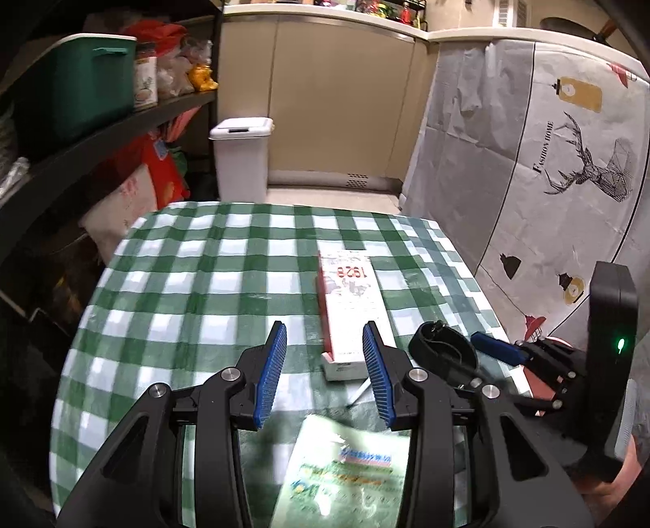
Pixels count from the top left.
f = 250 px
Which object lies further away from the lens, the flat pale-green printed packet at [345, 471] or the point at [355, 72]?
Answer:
The point at [355, 72].
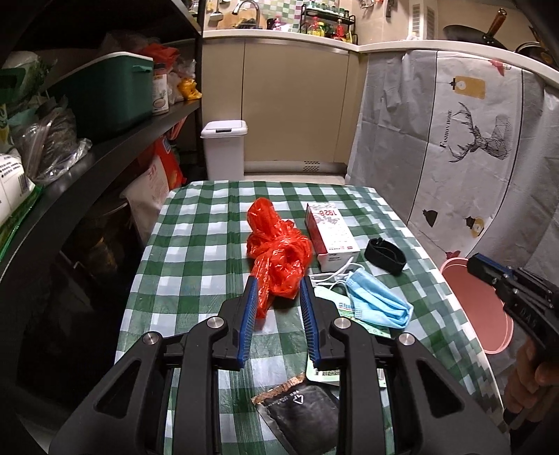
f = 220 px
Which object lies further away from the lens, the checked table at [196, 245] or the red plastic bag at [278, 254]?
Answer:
The checked table.
